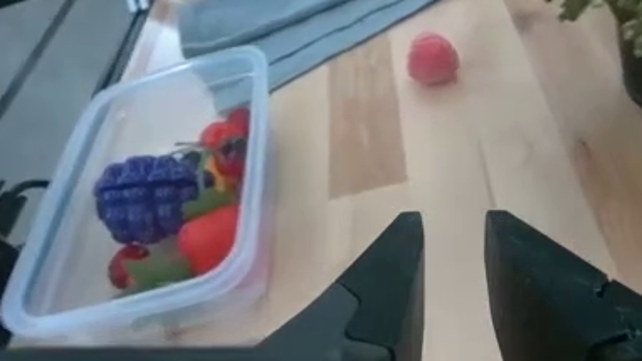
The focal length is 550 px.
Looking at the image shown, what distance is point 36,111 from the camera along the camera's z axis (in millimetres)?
2314

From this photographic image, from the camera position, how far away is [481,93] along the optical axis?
0.324m

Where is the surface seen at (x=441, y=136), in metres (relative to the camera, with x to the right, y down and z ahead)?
(0.071, -0.026, 0.313)

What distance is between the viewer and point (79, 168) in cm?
33.0

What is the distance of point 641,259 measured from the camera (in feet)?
0.740

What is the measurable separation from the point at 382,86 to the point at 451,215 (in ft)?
0.392

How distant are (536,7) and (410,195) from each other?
175 millimetres

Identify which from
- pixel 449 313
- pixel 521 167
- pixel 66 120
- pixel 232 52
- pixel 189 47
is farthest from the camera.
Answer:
pixel 66 120

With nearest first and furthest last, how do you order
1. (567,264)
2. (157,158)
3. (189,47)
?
(567,264), (157,158), (189,47)

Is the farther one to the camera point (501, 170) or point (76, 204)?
point (76, 204)

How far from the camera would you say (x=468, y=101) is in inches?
12.74

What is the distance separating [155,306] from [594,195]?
0.205 meters

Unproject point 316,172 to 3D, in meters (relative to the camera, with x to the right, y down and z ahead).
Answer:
(-0.001, -0.005, 0.332)

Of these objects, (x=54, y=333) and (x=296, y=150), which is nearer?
(x=54, y=333)

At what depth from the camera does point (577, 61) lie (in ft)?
1.025

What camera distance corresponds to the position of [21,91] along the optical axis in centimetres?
246.8

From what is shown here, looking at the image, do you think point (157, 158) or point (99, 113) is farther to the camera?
point (99, 113)

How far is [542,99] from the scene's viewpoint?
11.94 inches

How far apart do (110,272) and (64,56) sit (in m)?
2.545

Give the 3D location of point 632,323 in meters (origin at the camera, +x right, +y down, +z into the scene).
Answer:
(0.035, 0.016, 0.059)

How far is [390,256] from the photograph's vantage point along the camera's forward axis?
0.084m

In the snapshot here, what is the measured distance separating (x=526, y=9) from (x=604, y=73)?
86 millimetres

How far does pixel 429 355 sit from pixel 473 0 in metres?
0.266
